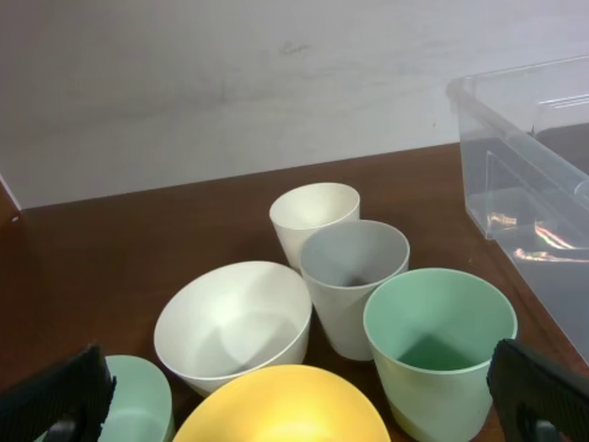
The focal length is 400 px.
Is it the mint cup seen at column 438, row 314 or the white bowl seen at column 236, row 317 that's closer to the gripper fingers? The mint cup
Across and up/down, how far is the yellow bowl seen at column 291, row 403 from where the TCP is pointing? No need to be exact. Left by 8 mm, then down by 135 mm
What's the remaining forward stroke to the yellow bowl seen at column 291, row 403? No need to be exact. 99 mm
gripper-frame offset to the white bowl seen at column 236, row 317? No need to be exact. Left by 61 mm, then down by 161 mm, then forward by 211 mm
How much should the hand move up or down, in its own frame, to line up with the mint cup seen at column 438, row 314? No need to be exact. Down by 93 mm
